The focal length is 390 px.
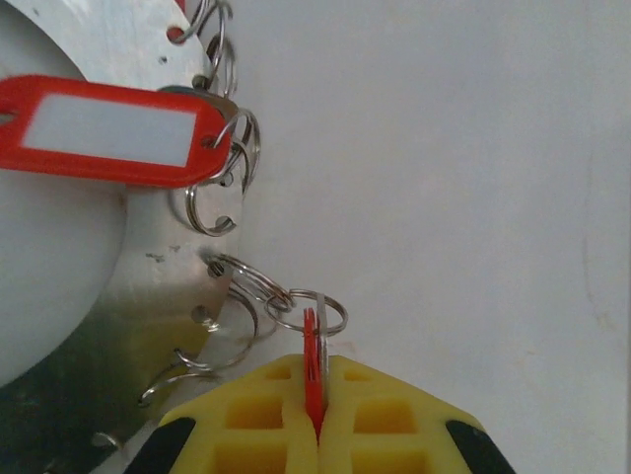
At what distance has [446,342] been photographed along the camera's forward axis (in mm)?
156

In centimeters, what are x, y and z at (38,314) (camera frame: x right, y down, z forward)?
(-6.0, 1.7, 8.4)

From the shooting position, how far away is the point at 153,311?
96 millimetres

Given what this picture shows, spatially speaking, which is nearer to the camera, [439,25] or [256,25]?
[256,25]

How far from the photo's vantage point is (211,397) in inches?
2.77

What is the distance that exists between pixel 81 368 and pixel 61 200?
38 millimetres

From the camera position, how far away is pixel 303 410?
0.067m

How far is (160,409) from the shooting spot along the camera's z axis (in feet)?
0.316

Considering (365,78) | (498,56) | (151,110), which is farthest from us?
(498,56)

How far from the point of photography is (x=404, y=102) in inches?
5.55

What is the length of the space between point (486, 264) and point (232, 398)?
0.135 metres

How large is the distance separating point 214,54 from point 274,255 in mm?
57

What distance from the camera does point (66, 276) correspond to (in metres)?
0.087

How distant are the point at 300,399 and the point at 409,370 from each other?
0.087 m

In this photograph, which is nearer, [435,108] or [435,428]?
[435,428]

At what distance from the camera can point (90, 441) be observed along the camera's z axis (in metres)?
0.088

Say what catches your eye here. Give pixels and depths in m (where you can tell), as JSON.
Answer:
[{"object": "labelled red tag", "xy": [108, 123], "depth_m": 0.078}, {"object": "small split ring", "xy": [320, 311]}, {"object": "red key tag", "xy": [313, 365], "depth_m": 0.072}]

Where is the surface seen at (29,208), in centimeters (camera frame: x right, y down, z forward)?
(-6.1, -0.6, 8.3)
